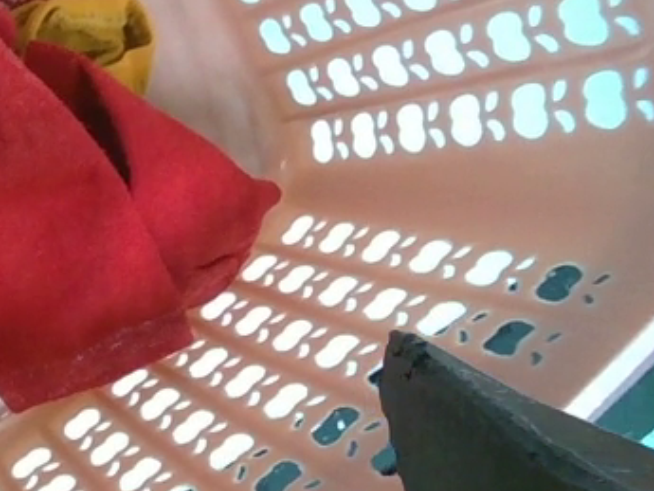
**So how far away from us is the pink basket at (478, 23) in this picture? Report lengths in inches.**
9.9

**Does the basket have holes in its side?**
Yes, its side has rows of holes.

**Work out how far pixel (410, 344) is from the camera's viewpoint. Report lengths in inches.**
5.5

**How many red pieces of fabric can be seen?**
There is one red piece of fabric.

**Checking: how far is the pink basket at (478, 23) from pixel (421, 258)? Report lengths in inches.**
2.9

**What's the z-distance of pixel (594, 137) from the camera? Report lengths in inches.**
9.6

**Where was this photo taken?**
Inside a plastic laundry basket.

